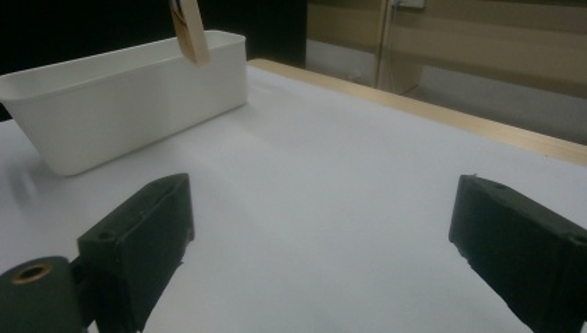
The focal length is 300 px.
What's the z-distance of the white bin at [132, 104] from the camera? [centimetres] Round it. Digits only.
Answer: 33
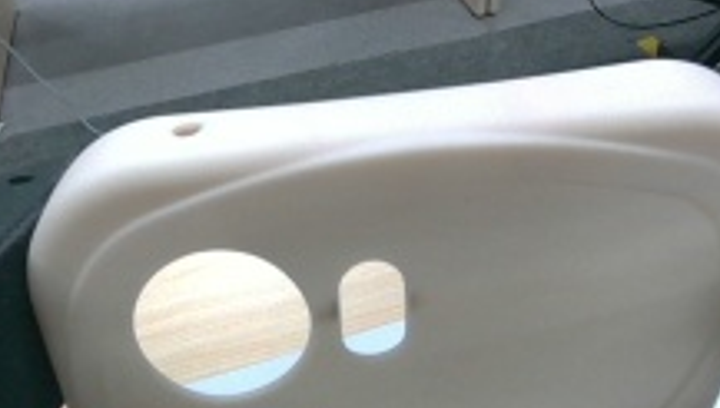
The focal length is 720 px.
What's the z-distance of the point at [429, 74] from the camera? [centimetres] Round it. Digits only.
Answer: 158
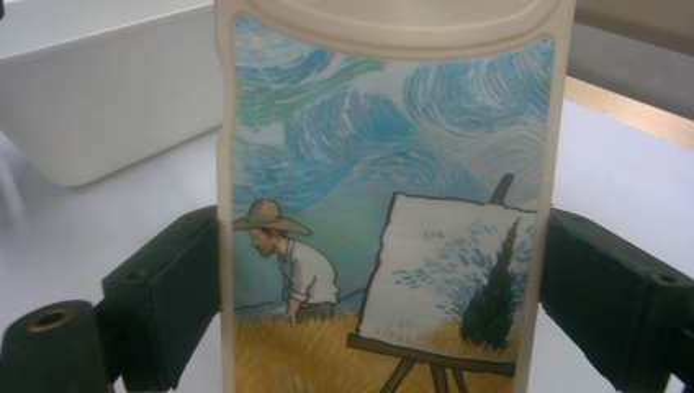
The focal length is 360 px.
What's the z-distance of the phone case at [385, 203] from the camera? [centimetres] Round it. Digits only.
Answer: 7
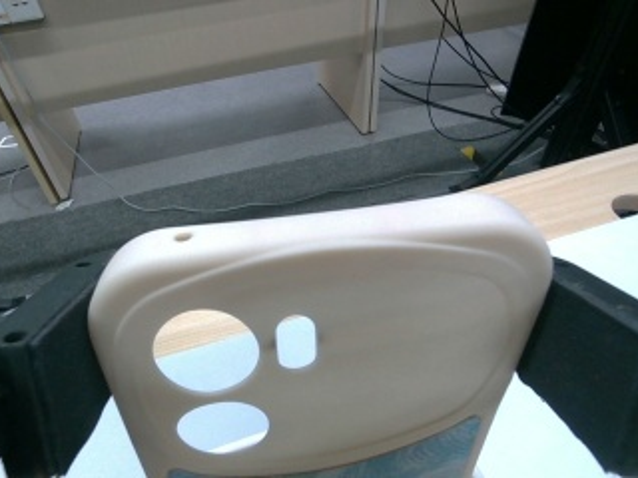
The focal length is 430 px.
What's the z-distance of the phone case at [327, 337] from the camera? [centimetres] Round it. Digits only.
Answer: 7
